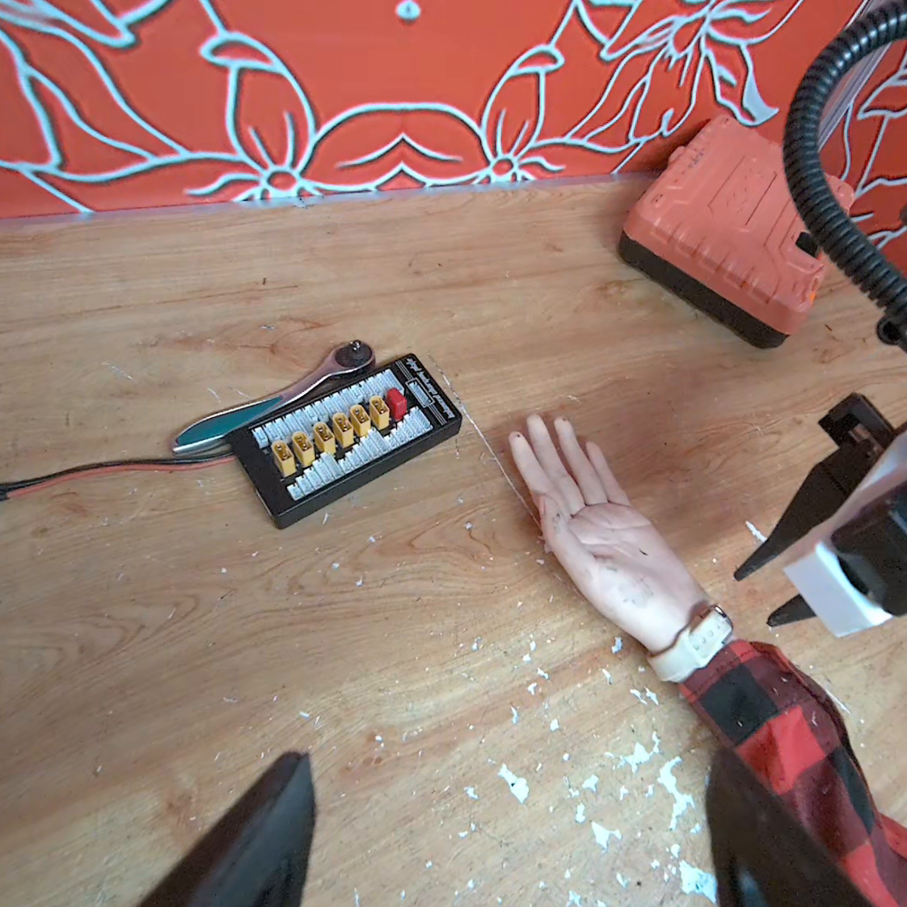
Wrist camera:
If one sentence says the watch is not left of centre and another says the watch is not right of centre, which sentence is wrong, the first or the second?
the second

In the camera image, does the watch fail to be on the gripper's left?
yes

